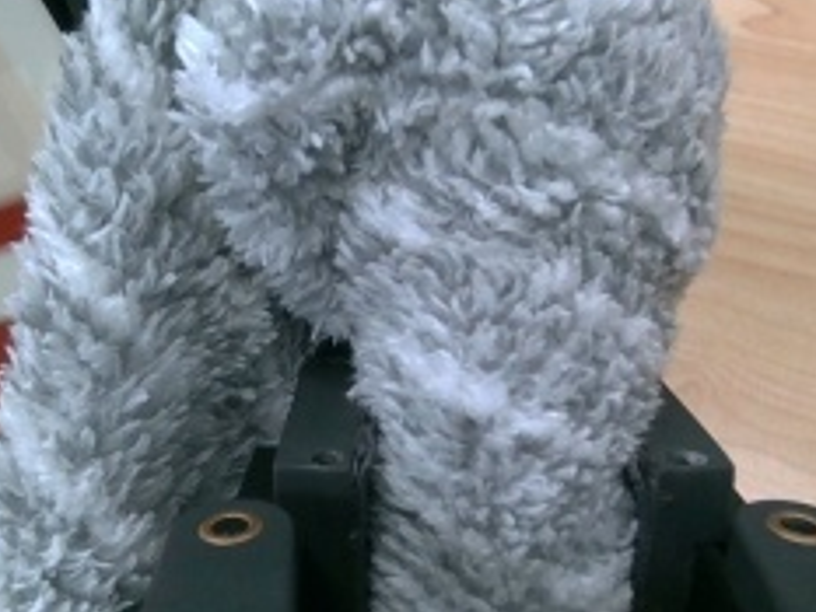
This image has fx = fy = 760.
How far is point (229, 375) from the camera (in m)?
0.088
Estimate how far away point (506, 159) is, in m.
0.070
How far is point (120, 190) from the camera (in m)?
0.078
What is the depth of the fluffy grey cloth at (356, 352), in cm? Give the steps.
True size ≈ 6.9 cm
Endpoints: (15, 309), (658, 391)
Size in the image = √((658 - 15)² + (391 - 309)²) = 648 px
Distance from the camera = focal length × true size / size in the image = 760 × 6.9 / 648 = 8.1 cm
